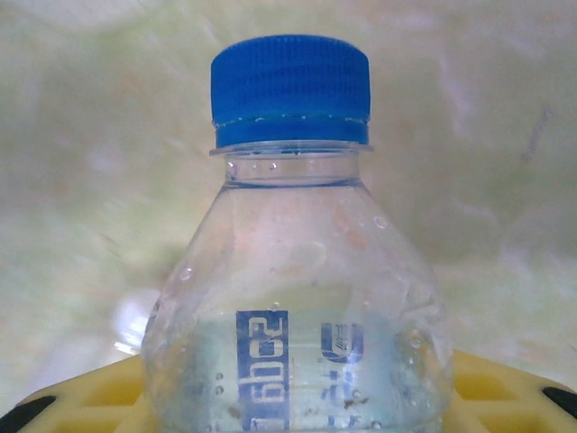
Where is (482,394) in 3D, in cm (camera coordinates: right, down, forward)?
(3.9, 3.6, 7.0)

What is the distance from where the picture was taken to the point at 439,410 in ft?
0.201

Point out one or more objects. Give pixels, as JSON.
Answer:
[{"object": "upright blue-capped bottle", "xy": [293, 298]}]

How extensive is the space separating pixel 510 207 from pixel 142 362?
0.160 meters

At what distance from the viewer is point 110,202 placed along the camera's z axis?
0.789 ft

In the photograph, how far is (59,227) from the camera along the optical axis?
0.840 feet

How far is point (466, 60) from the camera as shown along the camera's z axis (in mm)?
170

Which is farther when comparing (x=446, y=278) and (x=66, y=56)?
(x=66, y=56)

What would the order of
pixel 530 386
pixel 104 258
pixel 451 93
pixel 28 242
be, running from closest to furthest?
pixel 530 386
pixel 451 93
pixel 104 258
pixel 28 242

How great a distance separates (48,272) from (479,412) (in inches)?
11.41

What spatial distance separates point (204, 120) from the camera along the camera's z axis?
21.9cm

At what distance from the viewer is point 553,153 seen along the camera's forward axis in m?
0.155

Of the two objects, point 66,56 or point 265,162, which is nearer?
point 265,162

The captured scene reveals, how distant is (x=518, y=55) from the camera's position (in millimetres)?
162

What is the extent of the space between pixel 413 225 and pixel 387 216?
0.046 feet

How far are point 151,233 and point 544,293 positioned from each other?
0.216 m

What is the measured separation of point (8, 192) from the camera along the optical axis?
0.914 feet

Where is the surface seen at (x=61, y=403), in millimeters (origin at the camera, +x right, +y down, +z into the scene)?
(-41, 33, 61)
